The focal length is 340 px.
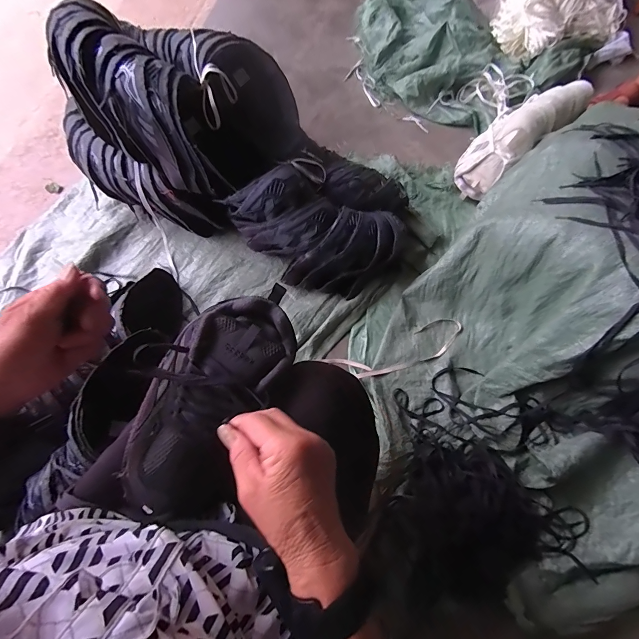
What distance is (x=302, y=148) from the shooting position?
817 mm

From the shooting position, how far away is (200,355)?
34.4 centimetres

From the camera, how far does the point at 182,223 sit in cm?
86.3

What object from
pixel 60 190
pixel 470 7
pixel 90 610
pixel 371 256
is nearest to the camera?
pixel 90 610

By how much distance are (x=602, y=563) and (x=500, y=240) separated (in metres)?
0.626

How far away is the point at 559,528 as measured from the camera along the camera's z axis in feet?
2.249

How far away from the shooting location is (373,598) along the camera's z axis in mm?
635

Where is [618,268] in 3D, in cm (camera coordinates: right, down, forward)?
(48.8, -8.4, 56.1)

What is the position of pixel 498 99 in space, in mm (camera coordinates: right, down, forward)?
(566, -694, 1086)

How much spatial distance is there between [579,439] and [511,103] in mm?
1004

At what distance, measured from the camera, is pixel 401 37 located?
1.189 m

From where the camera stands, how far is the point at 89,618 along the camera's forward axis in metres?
0.193

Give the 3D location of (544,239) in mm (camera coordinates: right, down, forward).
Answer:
(422, -151, 646)

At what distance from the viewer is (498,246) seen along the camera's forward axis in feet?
2.351

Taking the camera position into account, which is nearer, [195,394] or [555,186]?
[195,394]

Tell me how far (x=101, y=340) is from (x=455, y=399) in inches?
27.43

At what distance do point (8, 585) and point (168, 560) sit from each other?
3.71 inches

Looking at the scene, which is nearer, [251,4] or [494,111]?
[494,111]

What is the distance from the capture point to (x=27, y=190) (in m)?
1.007

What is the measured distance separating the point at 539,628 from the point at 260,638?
0.552 metres

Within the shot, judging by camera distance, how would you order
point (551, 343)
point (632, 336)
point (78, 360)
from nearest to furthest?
point (78, 360) → point (632, 336) → point (551, 343)

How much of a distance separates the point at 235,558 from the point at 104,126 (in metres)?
0.814
